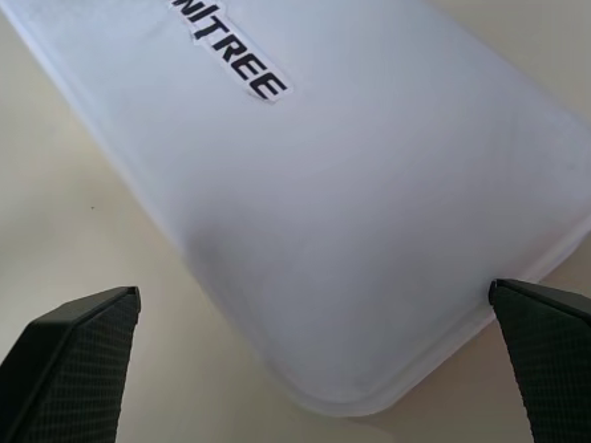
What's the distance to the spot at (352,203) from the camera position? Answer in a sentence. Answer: The picture puts the spot at (352,203) at a depth of 11.0 centimetres.
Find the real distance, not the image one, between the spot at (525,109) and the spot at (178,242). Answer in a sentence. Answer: The distance separating the spot at (525,109) and the spot at (178,242) is roughly 8.0 centimetres.
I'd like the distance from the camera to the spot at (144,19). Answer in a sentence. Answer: From the viewpoint of this photo, the spot at (144,19) is 14.6 centimetres away.
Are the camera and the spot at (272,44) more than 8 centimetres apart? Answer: yep
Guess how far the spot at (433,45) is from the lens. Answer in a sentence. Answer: In camera coordinates, the spot at (433,45) has a depth of 12.5 centimetres.
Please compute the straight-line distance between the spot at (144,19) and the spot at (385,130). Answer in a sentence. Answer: In the real scene, the spot at (144,19) and the spot at (385,130) are separated by 7.7 centimetres, point to point.
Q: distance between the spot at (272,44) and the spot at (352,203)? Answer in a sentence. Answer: The Euclidean distance from the spot at (272,44) to the spot at (352,203) measures 4.9 centimetres.
